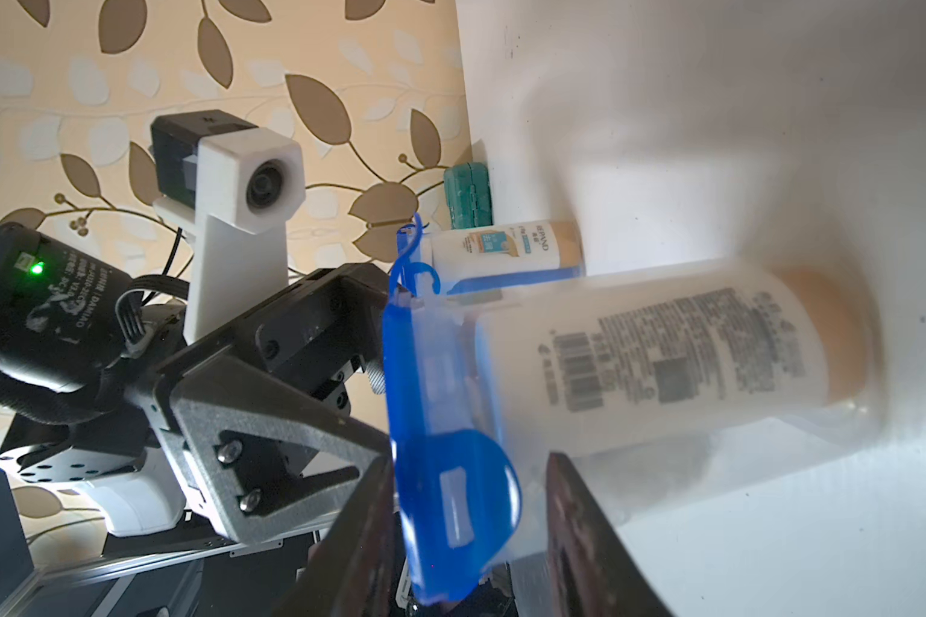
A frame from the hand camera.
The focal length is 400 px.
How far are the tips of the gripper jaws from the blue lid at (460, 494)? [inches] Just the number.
0.2
